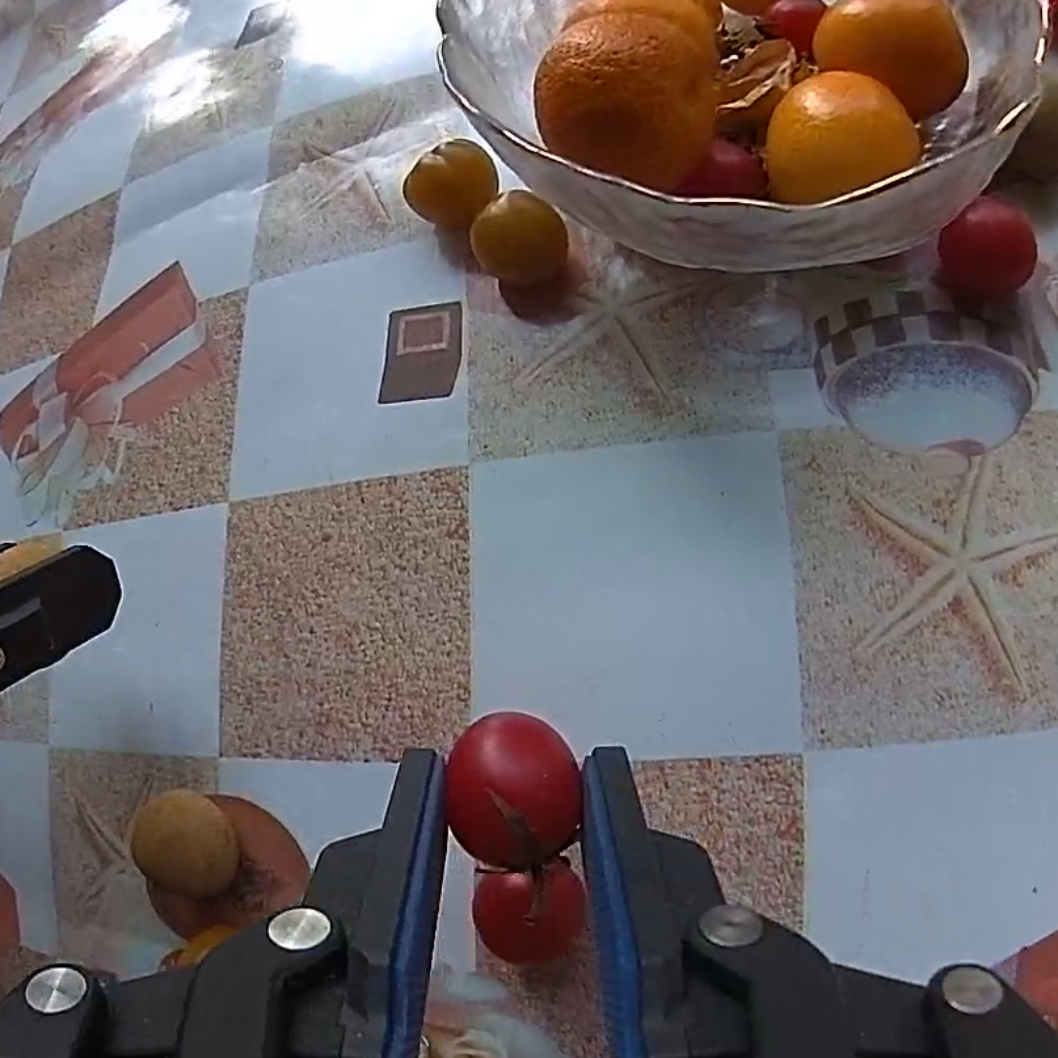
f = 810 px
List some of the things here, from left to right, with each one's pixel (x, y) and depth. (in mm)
- orange fruit: [454, 180]; 173 mm
- orange fruit: [519, 239]; 166 mm
- orange fruit: [629, 96]; 120 mm
- orange fruit: [833, 134]; 128 mm

